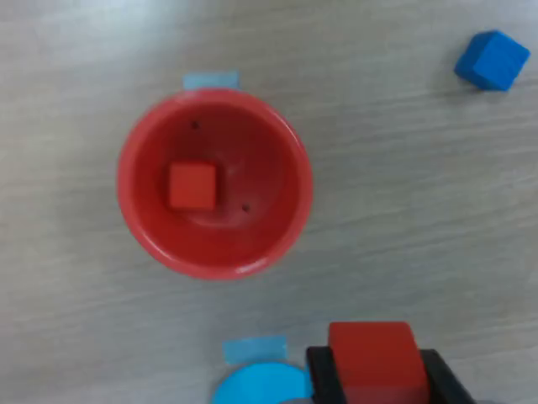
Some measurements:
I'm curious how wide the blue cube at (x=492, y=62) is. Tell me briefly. Side to side, the width of the blue cube at (x=492, y=62) is about 3.3 centimetres.
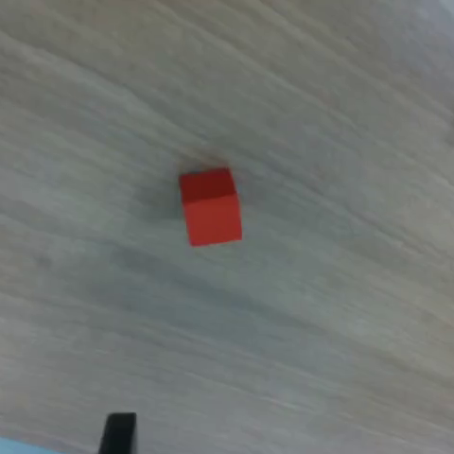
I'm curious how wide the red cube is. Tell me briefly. Side to side, the width of the red cube is about 2.5 centimetres.
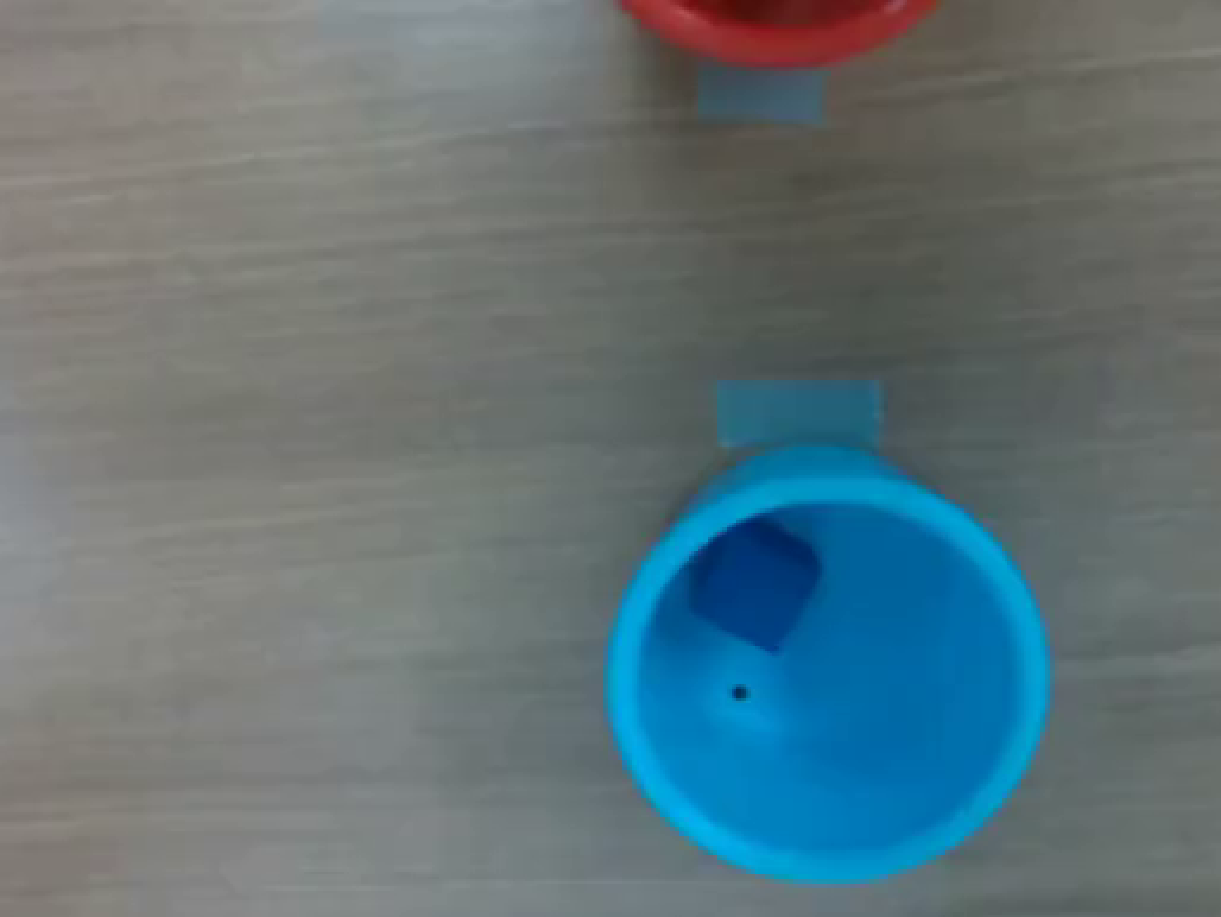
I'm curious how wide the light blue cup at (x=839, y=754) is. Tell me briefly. Side to side, the width of the light blue cup at (x=839, y=754) is about 9.9 centimetres.
